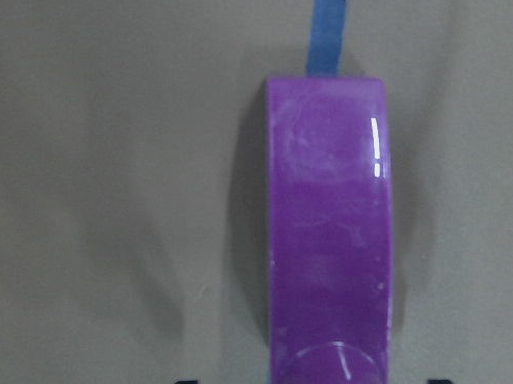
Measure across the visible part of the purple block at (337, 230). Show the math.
Physical span ~ 3.0 cm
Endpoints: (270, 231), (390, 230)
Apparent span = sqrt((390 - 270)**2 + (231 - 230)**2) = 120 px
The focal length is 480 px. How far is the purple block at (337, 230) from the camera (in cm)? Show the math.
Depth = focal length * physical span / apparent span = 480 * 3.0 / 120 = 12.0 cm
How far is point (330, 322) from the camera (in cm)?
12.4
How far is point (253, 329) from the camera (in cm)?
16.2
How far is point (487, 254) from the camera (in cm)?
16.0
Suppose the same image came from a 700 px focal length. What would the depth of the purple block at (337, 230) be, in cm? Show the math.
Depth = focal length * physical span / apparent span = 700 * 3.0 / 120 = 17.5 cm
